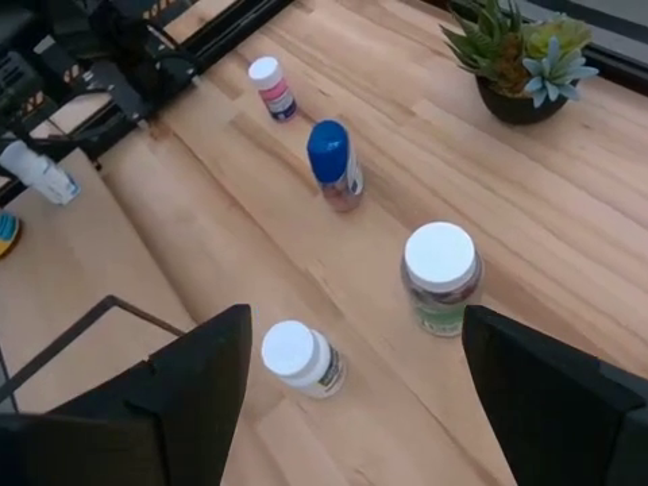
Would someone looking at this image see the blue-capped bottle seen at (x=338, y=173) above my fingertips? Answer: Yes.
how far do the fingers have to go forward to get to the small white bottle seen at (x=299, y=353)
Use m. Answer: About 0.192 m, forward only.
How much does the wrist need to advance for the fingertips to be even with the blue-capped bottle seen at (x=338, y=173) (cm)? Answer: Approximately 34.0 cm.
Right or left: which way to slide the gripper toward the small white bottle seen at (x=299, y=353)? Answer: Left.
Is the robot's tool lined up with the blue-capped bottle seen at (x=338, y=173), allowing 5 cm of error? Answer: yes
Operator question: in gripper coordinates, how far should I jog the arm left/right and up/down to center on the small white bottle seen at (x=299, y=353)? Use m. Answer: Move 0.027 m to the left and 0.138 m down.
